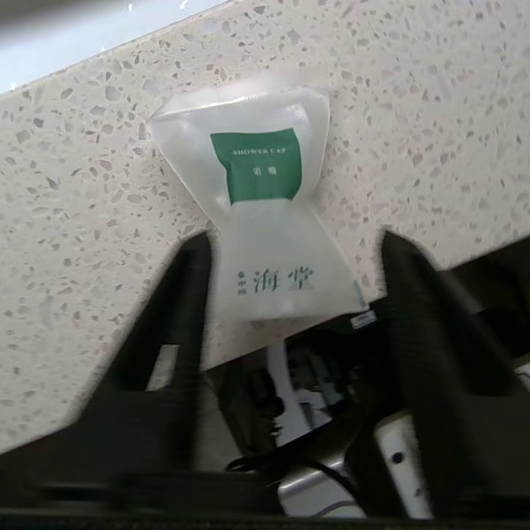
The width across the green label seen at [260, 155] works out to 0.026 metres.
